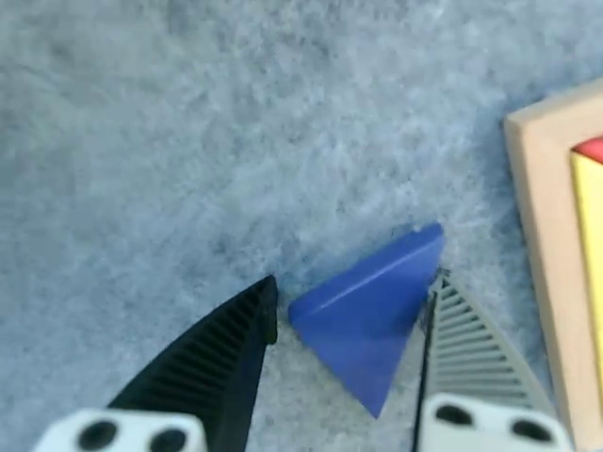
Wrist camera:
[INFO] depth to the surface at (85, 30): 9.5 centimeters
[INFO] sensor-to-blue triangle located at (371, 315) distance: 12.4 centimeters
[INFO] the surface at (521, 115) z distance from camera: 9.7 centimeters
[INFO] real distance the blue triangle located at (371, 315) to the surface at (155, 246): 6.5 centimeters
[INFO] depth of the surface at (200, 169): 10.8 centimeters
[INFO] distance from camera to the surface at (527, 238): 11.3 centimeters
